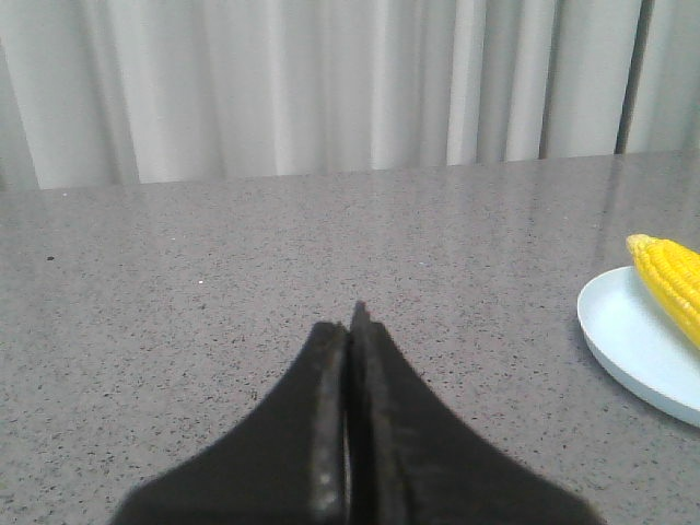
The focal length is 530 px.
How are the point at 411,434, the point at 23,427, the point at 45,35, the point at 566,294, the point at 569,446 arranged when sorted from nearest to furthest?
the point at 411,434 < the point at 569,446 < the point at 23,427 < the point at 566,294 < the point at 45,35

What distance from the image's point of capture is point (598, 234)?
532mm

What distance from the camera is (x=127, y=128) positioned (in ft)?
2.27

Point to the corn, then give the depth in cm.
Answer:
[669,279], 38.0 cm

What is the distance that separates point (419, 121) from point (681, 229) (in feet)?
1.12

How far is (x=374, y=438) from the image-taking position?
0.08m

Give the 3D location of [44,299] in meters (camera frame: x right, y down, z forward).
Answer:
(-0.259, 0.051, 0.456)

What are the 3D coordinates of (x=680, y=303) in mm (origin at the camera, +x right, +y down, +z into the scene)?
(221, 44, 362)

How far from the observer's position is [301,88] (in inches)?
27.02

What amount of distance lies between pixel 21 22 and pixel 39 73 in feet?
0.19

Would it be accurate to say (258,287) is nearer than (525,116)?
Yes

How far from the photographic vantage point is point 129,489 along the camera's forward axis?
0.28 m

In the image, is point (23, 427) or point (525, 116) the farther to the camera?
point (525, 116)

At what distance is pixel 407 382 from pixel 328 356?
16 mm

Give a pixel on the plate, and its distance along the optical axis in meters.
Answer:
(629, 345), 0.370 meters

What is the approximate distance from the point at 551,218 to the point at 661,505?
0.35m

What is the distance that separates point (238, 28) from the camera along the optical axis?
0.65m

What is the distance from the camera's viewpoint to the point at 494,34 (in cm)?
69.1

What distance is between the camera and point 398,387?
8.6cm
